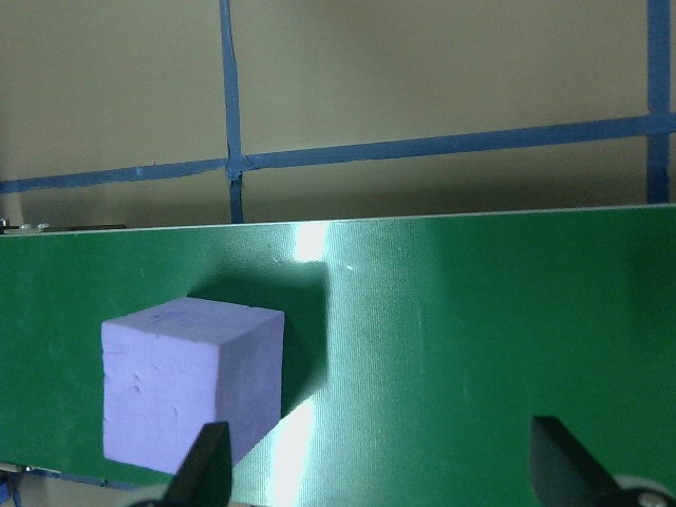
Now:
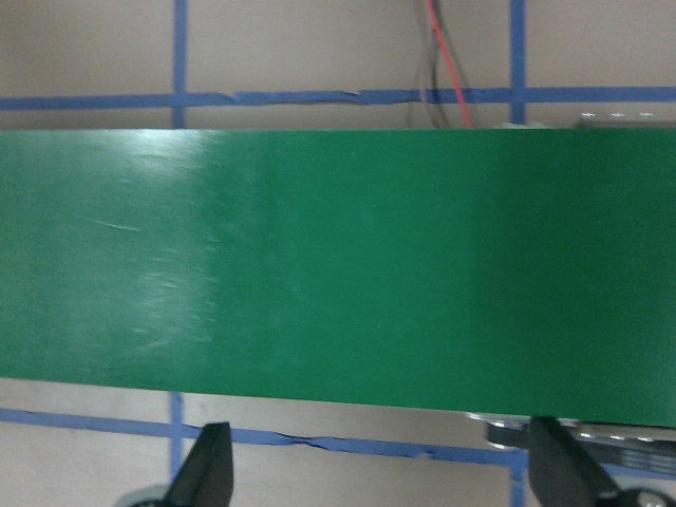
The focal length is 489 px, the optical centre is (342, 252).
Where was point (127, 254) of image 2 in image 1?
out of view
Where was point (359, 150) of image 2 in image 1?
out of view
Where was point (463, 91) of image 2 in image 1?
out of view
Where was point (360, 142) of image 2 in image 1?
out of view
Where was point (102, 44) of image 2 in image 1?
[497, 46]
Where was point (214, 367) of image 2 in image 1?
out of view
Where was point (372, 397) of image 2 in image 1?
out of view
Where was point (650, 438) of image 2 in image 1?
out of view
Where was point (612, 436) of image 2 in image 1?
out of view
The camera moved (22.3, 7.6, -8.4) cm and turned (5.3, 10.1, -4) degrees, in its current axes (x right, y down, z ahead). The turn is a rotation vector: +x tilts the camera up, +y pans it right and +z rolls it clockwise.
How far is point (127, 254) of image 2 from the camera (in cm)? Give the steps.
Same point in image 1: out of view, so can't triangulate
Estimated depth ≈ 28.9 cm
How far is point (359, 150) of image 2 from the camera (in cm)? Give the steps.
Same point in image 1: out of view, so can't triangulate
Estimated depth ≈ 26.4 cm
